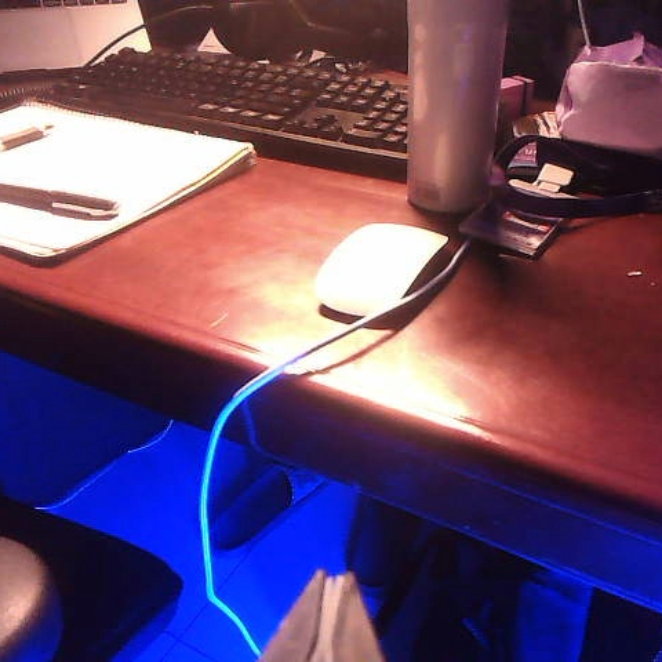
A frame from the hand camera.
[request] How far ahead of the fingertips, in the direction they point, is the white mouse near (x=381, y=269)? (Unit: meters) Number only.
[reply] 0.286
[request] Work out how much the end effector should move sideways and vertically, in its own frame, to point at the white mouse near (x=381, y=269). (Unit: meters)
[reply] 0.002 to the left / 0.071 down
